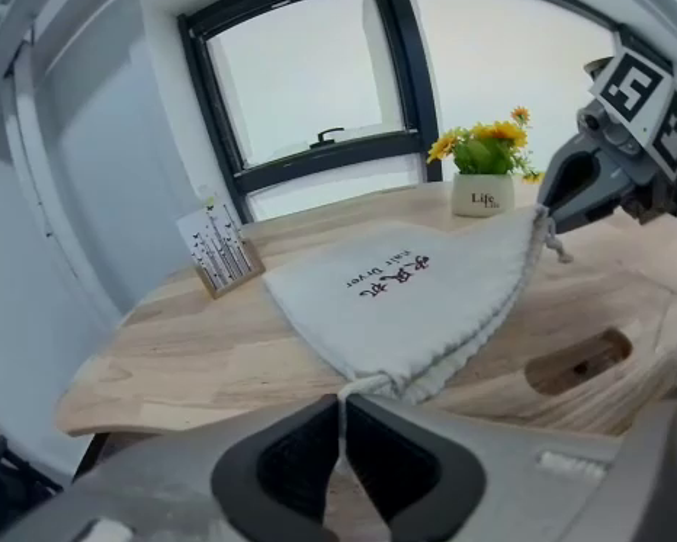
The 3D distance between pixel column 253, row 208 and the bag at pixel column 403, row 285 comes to one hundred three centimetres.
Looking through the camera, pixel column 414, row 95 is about seventy-four centimetres away.
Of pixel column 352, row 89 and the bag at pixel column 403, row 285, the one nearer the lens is the bag at pixel column 403, row 285.
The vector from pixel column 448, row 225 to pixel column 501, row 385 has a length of thirty centimetres.
